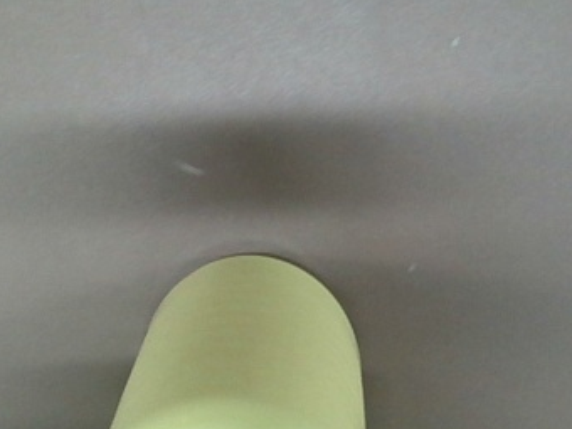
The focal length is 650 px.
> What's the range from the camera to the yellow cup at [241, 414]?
0.122 m
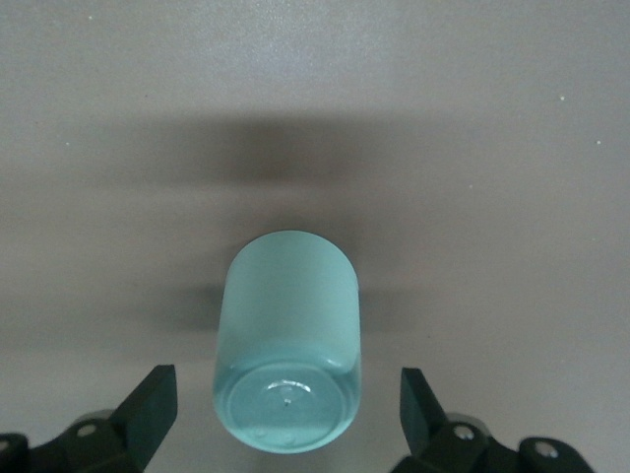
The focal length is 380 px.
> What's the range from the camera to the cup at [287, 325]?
0.137 m
